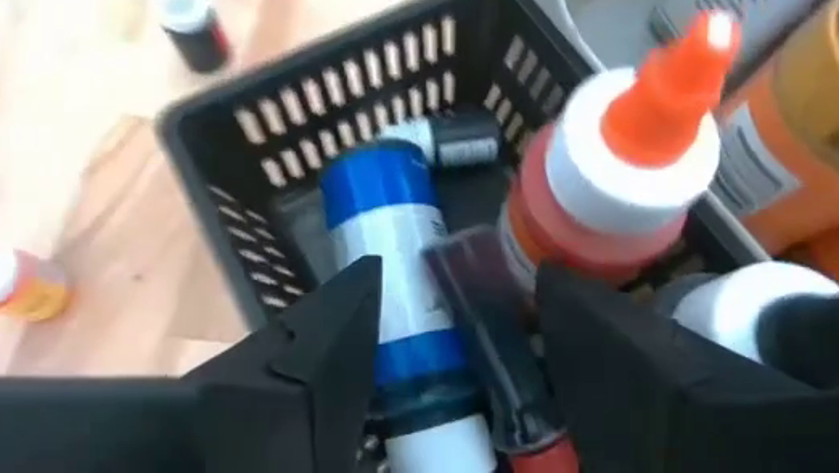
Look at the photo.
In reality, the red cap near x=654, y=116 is 11 millimeters wide.
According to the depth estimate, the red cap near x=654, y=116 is 78 millimeters from the camera.
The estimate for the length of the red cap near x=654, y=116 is 25 millimeters.
